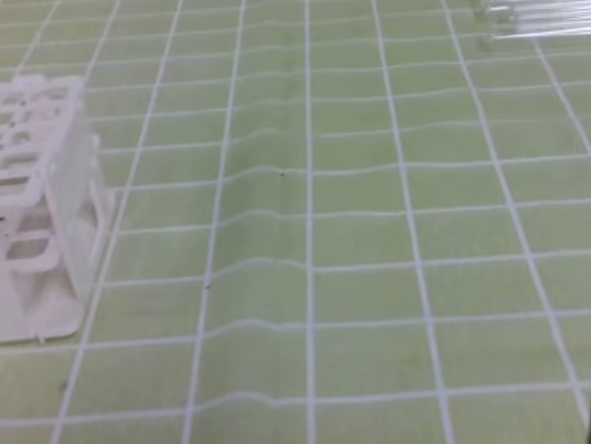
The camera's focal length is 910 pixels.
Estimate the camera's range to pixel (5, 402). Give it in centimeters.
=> 34.3 cm
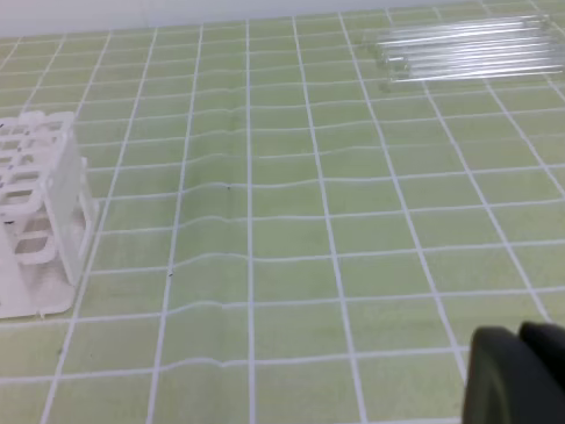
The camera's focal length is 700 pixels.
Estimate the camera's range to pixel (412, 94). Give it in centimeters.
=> 56.8 cm
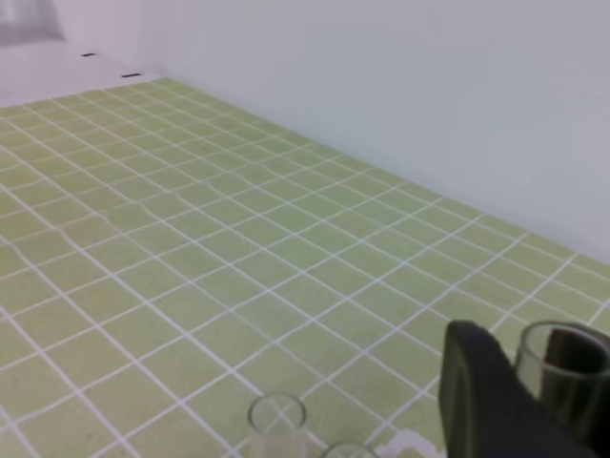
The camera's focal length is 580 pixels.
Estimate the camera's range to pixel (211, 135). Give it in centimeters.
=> 72.6 cm
